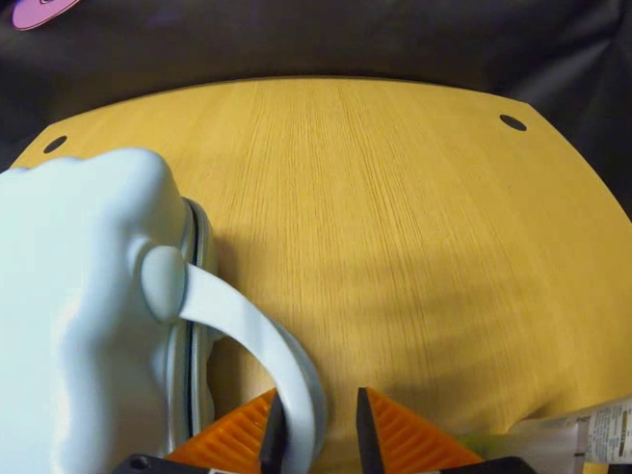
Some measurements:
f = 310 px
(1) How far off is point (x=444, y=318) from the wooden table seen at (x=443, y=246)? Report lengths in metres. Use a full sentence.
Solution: Point (x=444, y=318) lies at a distance from the wooden table seen at (x=443, y=246) of about 0.079 m.
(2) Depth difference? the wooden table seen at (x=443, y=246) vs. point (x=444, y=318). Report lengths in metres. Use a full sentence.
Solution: How much farther the wooden table seen at (x=443, y=246) is than point (x=444, y=318) from the camera: 0.043 m.
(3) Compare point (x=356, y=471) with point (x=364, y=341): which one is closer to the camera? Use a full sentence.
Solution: Of point (x=356, y=471) and point (x=364, y=341), nearest the camera position is point (x=356, y=471).
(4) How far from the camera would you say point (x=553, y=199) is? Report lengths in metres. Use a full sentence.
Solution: Point (x=553, y=199) sits 0.314 m from the camera.
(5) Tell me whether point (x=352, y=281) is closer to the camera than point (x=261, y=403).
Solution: No.
